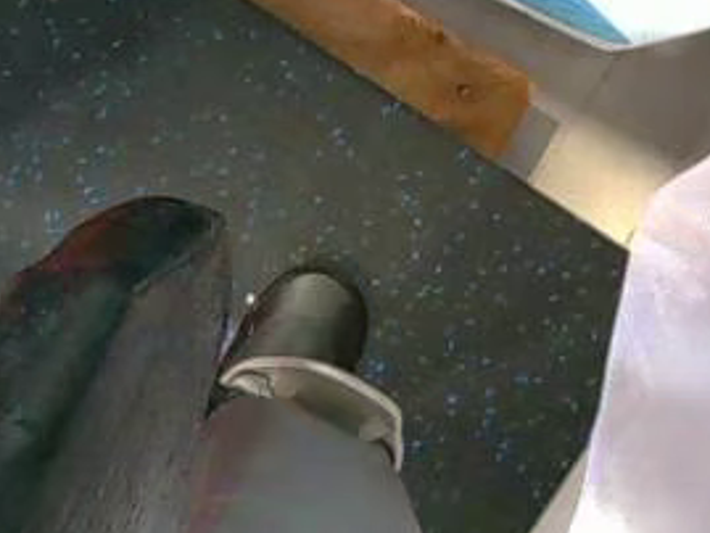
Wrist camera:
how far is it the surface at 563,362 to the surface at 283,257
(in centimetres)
18.6
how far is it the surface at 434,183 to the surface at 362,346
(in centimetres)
11.1
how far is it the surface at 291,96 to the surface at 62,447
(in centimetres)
59.7
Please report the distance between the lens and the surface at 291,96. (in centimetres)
65.0
